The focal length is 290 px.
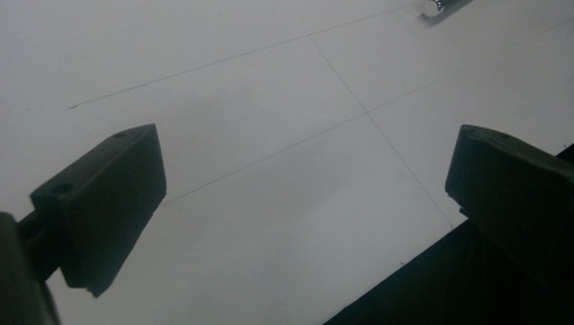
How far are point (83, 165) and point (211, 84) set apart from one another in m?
0.17

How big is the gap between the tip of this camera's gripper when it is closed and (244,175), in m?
0.10

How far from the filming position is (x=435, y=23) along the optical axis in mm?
305

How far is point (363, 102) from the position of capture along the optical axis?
0.801 ft

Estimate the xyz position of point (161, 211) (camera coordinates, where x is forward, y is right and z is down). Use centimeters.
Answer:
(18.0, -7.7, 3.0)

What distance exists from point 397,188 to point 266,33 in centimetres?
17.3

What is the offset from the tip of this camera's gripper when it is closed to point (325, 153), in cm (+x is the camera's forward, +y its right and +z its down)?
(10.9, 2.4, -0.2)

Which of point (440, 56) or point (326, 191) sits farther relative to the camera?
point (440, 56)

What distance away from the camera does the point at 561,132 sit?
10.57 inches

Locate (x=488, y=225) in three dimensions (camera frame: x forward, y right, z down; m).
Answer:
(0.078, 0.054, 0.017)

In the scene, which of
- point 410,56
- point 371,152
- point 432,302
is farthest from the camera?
point 410,56

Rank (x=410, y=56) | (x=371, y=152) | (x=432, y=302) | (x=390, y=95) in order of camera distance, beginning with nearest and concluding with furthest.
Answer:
(x=432, y=302) → (x=371, y=152) → (x=390, y=95) → (x=410, y=56)

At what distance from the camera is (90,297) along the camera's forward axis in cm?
15.4

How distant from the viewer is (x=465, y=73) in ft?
0.92

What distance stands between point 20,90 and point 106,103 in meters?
0.06

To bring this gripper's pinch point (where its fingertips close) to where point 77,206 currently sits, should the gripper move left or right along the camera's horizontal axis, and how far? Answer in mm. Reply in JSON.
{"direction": "left", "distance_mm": 45}

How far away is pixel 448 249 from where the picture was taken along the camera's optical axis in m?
0.20

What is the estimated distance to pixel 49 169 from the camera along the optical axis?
179mm

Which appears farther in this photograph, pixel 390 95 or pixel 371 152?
pixel 390 95

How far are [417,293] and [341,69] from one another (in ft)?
0.60

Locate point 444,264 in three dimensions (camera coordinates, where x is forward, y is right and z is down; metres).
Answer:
(0.196, 0.106, 0.068)

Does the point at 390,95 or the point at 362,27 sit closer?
the point at 390,95

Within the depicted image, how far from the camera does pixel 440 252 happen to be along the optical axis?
0.20 metres

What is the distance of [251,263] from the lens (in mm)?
176

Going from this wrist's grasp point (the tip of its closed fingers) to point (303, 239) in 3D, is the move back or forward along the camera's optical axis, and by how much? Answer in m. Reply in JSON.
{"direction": "forward", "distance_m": 0.080}

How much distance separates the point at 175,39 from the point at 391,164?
200mm

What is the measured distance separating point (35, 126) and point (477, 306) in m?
0.31
